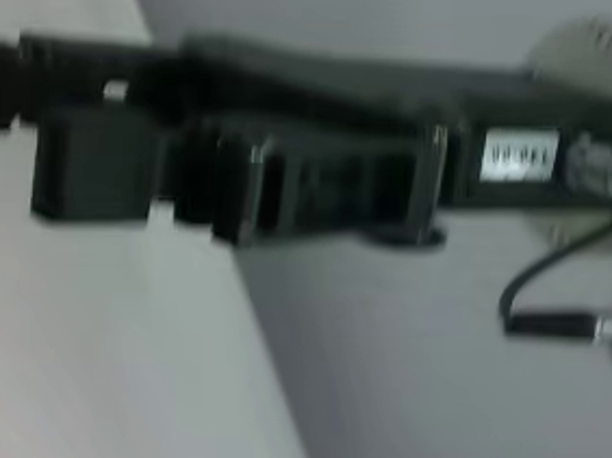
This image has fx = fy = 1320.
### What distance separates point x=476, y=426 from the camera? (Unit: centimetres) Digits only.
67

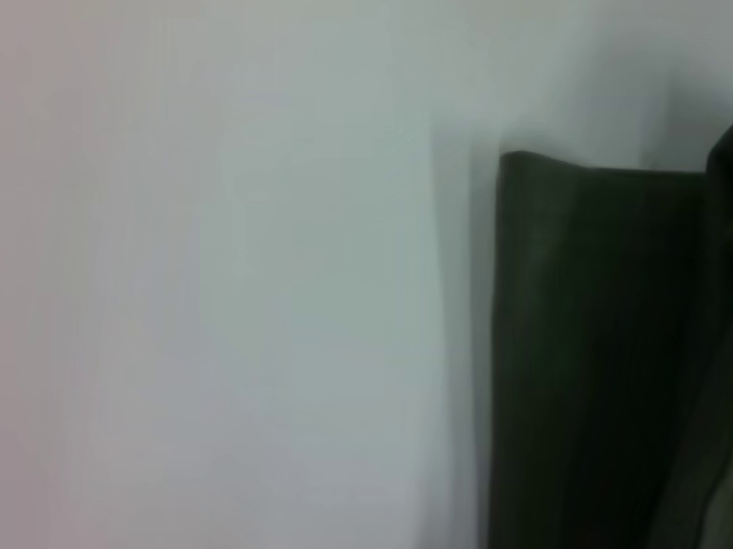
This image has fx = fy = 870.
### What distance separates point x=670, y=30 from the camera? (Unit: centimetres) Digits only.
23

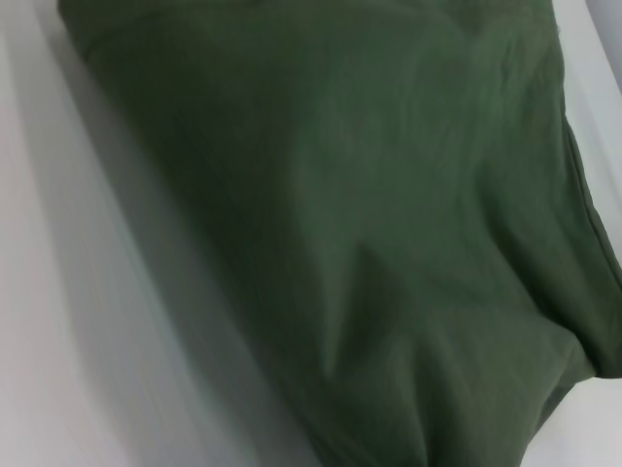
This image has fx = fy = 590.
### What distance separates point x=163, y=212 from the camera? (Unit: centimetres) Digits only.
19

